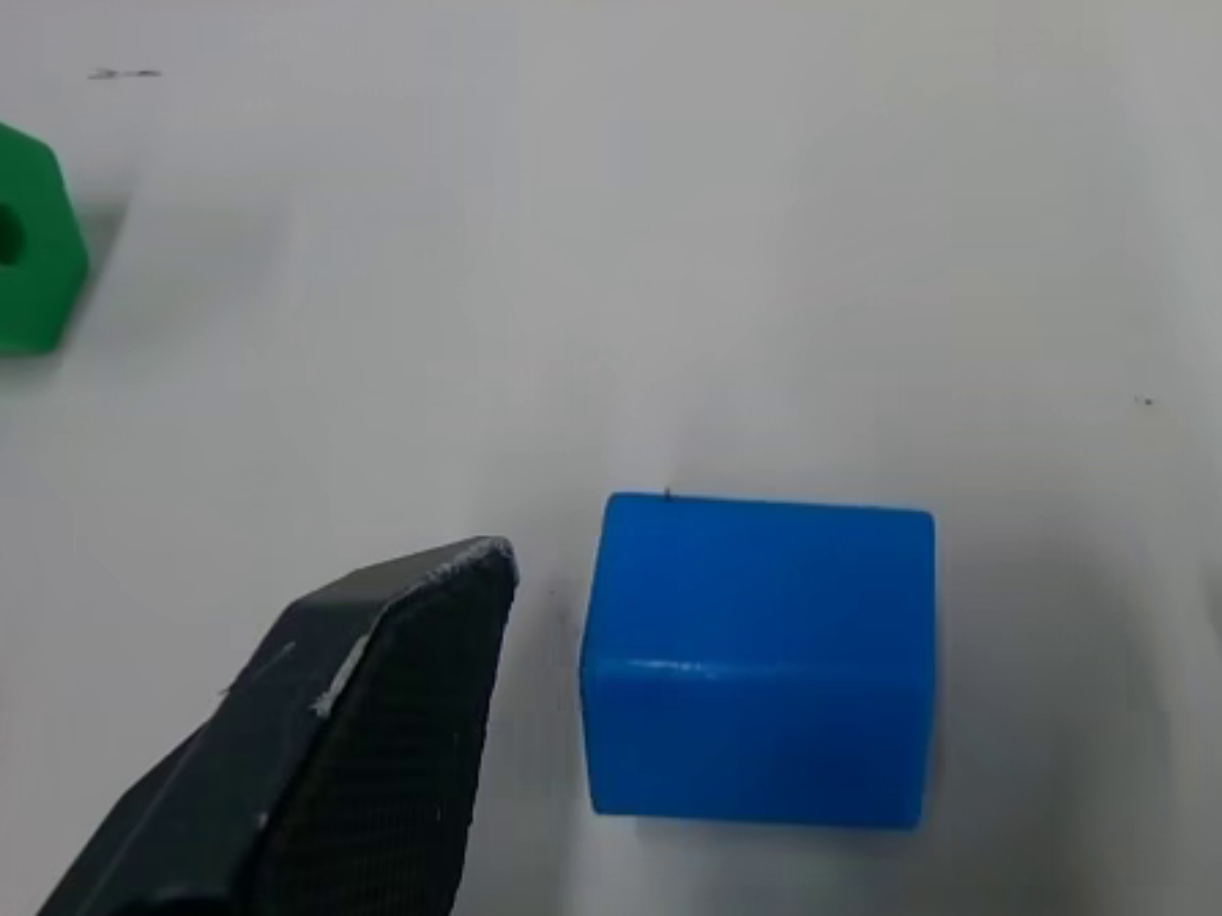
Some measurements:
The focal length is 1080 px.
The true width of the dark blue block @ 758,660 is 3 cm.
